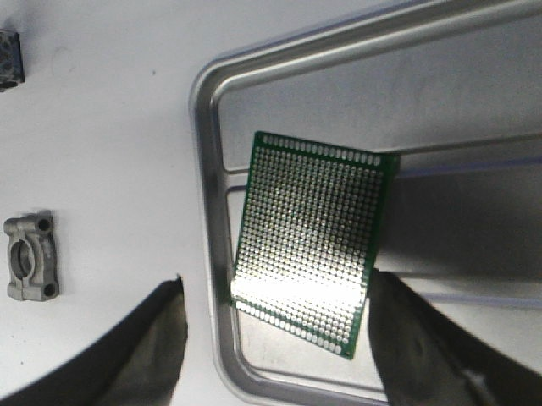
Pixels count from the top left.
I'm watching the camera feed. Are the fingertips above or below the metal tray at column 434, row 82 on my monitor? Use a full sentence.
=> The fingertips appear below the metal tray at column 434, row 82 in the image.
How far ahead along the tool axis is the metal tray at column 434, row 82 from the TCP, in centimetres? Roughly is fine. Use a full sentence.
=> In the gripper's forward direction, the gap from the tips to the metal tray at column 434, row 82 measures 5 centimetres.
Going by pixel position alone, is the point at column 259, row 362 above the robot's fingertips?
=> No.
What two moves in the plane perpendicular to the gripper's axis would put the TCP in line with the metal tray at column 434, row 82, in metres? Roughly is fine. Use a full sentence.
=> The alignment correction needed for the metal tray at column 434, row 82 in the gripper's frame is 0.05 metres to the right and 0.06 metres up.
